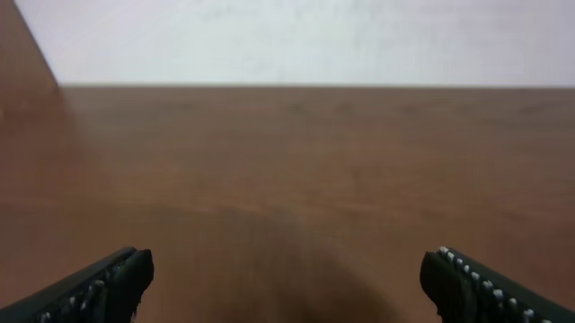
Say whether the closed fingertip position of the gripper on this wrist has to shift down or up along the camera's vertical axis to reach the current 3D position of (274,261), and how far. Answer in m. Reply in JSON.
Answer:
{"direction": "down", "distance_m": 0.060}

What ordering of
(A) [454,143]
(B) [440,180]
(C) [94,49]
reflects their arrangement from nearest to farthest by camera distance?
(B) [440,180], (A) [454,143], (C) [94,49]

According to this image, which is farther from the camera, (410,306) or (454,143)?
(454,143)

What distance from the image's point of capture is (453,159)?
392mm

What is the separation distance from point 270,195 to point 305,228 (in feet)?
0.212

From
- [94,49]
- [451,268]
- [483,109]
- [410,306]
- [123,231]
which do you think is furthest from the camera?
[94,49]

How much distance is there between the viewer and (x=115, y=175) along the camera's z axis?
383 millimetres

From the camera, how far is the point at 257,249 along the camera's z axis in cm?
28.5

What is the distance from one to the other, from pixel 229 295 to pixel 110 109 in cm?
45.9

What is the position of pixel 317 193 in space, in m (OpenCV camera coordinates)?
(0.033, 0.037, 0.346)

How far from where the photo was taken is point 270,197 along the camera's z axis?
1.124 ft

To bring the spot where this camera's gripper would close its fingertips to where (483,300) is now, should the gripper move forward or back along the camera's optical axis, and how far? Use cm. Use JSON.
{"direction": "back", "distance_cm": 2.6}

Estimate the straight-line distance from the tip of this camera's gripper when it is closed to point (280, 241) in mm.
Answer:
202

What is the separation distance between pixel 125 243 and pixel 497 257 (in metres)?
0.362

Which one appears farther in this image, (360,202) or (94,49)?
(94,49)

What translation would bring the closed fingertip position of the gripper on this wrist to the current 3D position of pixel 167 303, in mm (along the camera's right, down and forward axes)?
(-102, 86, 148)

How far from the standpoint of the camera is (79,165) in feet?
1.325

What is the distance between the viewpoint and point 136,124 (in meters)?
0.495

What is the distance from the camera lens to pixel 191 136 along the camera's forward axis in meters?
0.457

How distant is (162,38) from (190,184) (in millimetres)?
361

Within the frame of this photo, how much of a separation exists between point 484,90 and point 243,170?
502 millimetres

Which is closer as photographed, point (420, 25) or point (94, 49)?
point (420, 25)

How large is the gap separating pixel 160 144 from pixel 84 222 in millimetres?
159

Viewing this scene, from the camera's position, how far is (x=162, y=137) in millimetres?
457

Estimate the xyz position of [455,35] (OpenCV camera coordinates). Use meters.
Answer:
(0.304, -0.231, 0.529)

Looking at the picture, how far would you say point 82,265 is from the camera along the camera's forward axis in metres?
0.275

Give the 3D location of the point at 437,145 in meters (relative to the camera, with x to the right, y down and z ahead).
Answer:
(0.214, -0.023, 0.419)
